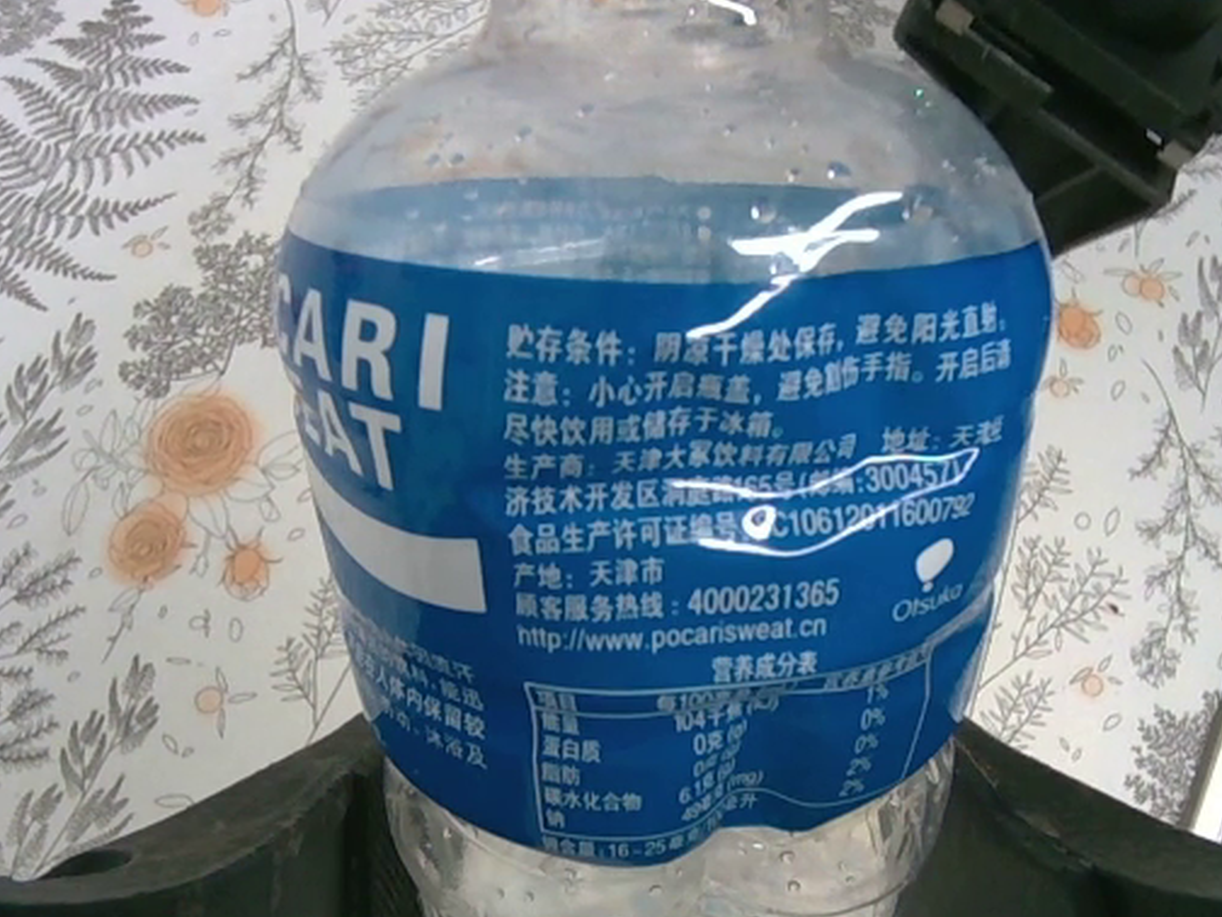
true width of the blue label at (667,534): 2 inches
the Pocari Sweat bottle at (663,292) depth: 2 inches
